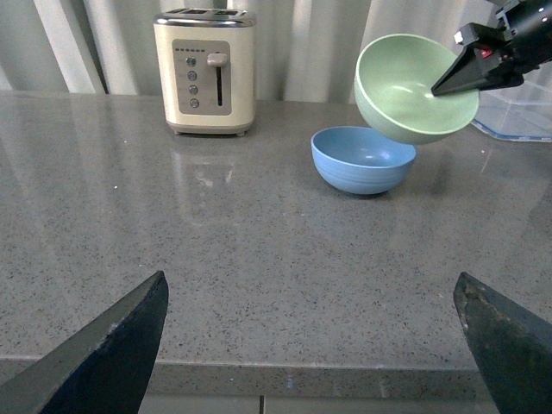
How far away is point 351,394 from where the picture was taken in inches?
9.72

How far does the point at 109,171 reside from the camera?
1.576 feet

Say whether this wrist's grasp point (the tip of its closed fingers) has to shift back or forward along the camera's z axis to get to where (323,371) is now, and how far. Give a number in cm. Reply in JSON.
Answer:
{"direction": "forward", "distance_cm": 13.7}

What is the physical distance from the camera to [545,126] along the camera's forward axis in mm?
633

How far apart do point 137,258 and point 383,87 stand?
0.353 m

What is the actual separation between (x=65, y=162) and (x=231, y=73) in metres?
0.278

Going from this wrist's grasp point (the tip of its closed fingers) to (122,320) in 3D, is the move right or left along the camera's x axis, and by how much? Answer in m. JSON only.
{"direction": "left", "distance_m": 0.043}

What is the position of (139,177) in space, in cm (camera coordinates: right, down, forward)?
(-18.6, -4.8, 46.8)

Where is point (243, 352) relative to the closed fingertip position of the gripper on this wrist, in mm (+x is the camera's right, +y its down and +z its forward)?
(-32, 78, 143)

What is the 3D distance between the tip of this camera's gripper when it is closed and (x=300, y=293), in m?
0.199

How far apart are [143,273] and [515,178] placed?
0.527m

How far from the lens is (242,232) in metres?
0.366

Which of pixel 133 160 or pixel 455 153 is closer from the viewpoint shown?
pixel 133 160

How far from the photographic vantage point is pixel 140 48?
2.473 ft

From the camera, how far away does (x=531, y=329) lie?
2.93 inches

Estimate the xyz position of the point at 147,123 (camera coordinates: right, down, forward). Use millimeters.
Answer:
(-246, -169, 656)

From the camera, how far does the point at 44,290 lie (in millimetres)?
286

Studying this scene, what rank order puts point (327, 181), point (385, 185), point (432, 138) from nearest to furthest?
point (432, 138) < point (385, 185) < point (327, 181)

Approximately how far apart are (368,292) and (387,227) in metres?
0.110

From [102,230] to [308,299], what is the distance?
0.229m

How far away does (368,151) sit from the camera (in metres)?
0.498

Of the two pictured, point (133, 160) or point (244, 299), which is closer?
point (244, 299)

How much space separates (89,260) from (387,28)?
2.298 feet

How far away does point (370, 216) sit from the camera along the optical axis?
0.401 metres

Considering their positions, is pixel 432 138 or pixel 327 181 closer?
pixel 432 138

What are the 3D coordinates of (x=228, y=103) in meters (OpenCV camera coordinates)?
(-0.076, -0.173, 0.549)

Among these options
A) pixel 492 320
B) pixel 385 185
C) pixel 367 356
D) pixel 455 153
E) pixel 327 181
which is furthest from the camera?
pixel 455 153
